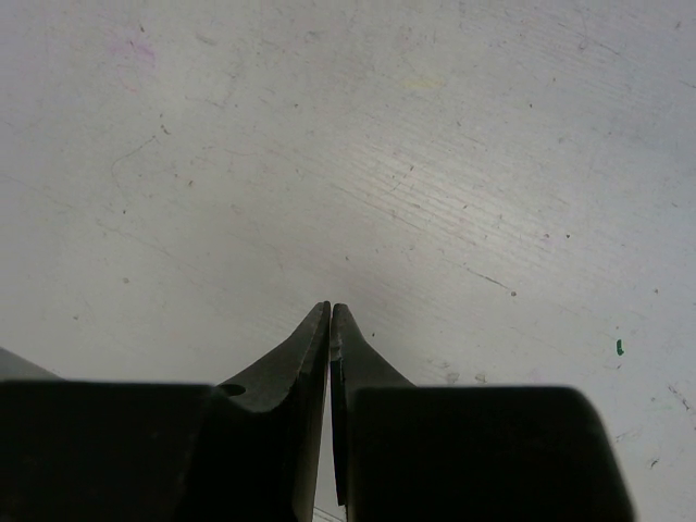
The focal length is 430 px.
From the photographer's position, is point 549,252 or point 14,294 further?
point 14,294

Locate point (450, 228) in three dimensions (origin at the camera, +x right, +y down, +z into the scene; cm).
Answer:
(5.4, -2.0, 22.5)

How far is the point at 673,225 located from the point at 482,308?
4.19 inches

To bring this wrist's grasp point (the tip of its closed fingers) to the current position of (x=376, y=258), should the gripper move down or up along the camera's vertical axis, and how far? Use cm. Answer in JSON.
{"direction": "up", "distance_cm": 2.1}

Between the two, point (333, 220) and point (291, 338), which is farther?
point (333, 220)

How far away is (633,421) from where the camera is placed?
0.222m

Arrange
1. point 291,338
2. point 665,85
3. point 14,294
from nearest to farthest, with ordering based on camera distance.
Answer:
point 291,338 < point 665,85 < point 14,294

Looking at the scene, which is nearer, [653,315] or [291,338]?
[291,338]

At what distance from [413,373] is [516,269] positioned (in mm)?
78

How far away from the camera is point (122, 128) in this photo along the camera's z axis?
0.235 metres

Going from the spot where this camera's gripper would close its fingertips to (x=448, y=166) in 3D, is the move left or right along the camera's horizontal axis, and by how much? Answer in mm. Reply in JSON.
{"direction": "right", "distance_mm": 59}

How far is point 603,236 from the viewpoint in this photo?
220 millimetres

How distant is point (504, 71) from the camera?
22.1 centimetres

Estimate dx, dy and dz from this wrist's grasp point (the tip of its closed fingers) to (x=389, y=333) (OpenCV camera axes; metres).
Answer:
(0.029, 0.019, 0.080)

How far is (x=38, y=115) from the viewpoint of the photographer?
0.782 feet

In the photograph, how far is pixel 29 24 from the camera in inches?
9.32

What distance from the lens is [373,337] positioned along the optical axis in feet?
0.756

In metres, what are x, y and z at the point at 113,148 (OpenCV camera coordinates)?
(-0.131, -0.067, 0.236)

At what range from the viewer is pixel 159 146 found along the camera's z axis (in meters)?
0.234

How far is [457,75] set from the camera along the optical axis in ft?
0.729

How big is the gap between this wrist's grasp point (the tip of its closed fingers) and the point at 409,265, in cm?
8.9

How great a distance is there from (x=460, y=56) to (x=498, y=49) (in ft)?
0.065

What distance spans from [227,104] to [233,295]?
10.4 centimetres

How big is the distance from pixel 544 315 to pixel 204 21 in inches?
9.53

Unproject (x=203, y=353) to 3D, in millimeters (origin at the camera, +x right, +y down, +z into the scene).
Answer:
(-81, 48, 237)

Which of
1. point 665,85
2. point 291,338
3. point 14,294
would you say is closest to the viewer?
point 291,338

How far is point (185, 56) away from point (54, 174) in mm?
100
